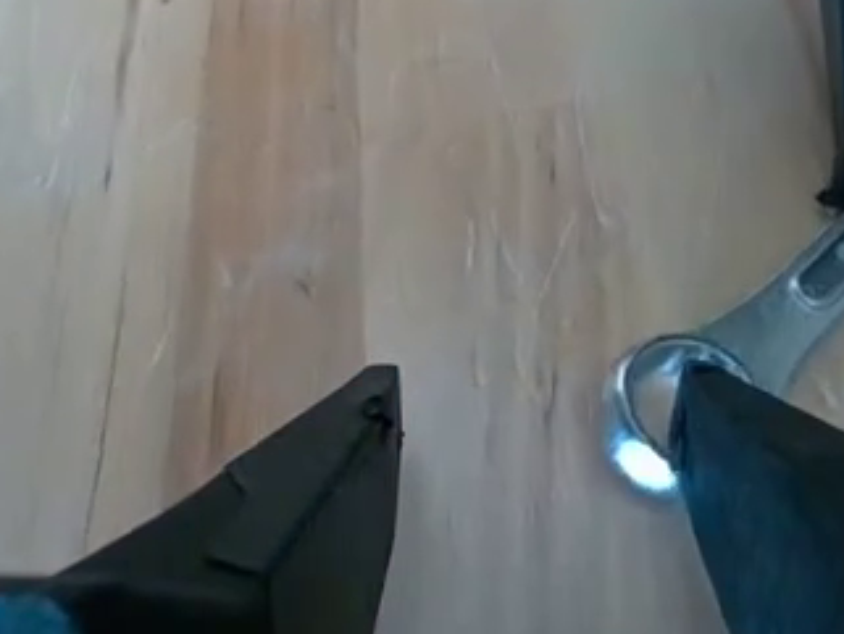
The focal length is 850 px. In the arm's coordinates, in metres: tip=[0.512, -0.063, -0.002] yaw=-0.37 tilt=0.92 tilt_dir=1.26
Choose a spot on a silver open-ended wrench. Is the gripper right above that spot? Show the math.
Silver open-ended wrench: at (758, 343)
Where the gripper would land: (552, 415)
Gap right in the picture ≈ 0.028 m
Gap up in the picture ≈ 0.010 m
Picture right, in the arm's axes = (cos(yaw), sin(yaw)) = (cos(-0.37), sin(-0.37)) = (0.932, -0.362)
Picture up, in the arm's axes = (-sin(yaw), cos(yaw)) = (0.362, 0.932)
Move = gap right * picture right + gap up * picture up = 0.028 * (0.932, -0.362) + 0.010 * (0.362, 0.932) = (0.030, -0.001) m
New position = tip + move = (0.512, -0.063) + (0.030, -0.001) = (0.542, -0.064) m
Distance to move = sqrt(0.030^2 + (-0.001)^2) = 0.030 m
Lined up (within 0.02 m)? 0.030 >= 0.02, so no
